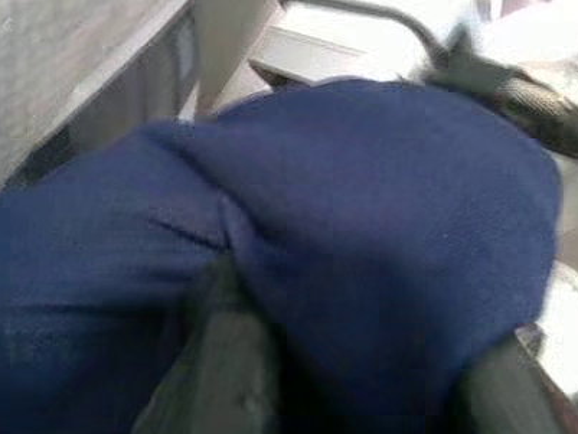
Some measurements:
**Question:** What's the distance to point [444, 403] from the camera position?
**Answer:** 6.2 centimetres

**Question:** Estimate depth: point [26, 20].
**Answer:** 15.8 centimetres

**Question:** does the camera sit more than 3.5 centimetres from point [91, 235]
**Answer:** yes

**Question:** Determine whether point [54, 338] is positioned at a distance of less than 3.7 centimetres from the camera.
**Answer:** no

